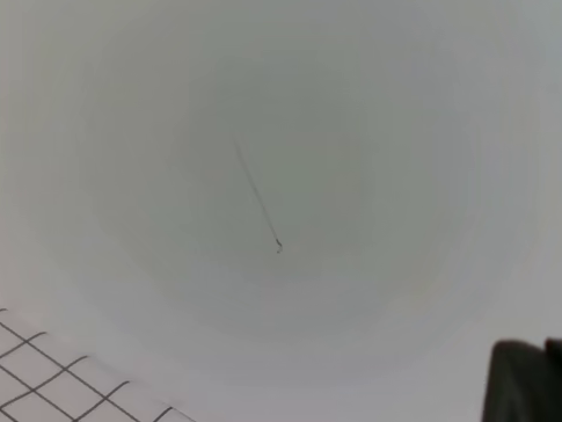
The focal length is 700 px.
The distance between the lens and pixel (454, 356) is 48.8 cm.
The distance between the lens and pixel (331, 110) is 46.9 cm.
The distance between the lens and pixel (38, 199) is 58.1 cm.
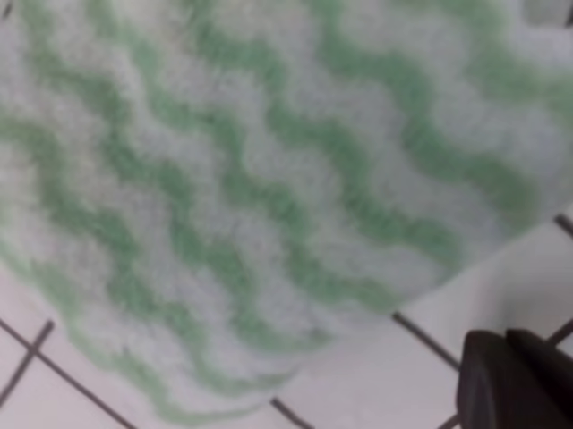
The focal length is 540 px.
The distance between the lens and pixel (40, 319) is 17.7 cm.
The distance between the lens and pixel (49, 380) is 18.4 cm.
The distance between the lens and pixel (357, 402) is 15.8 cm.
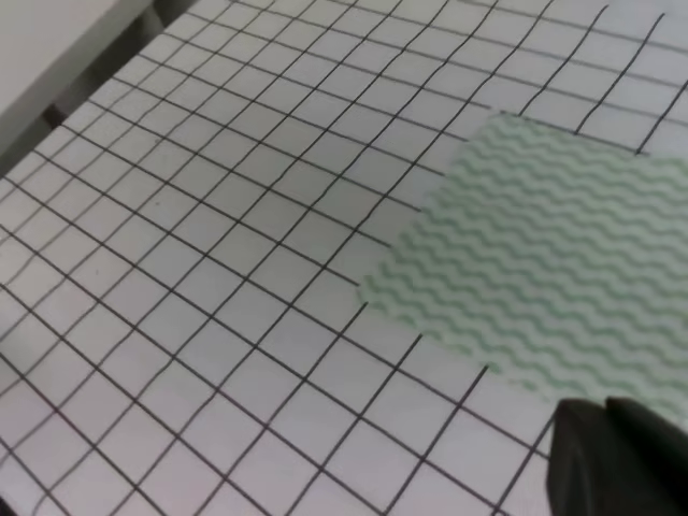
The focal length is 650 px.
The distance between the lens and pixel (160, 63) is 66.5 cm.
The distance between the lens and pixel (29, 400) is 46.2 cm.
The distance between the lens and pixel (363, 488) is 36.9 cm.
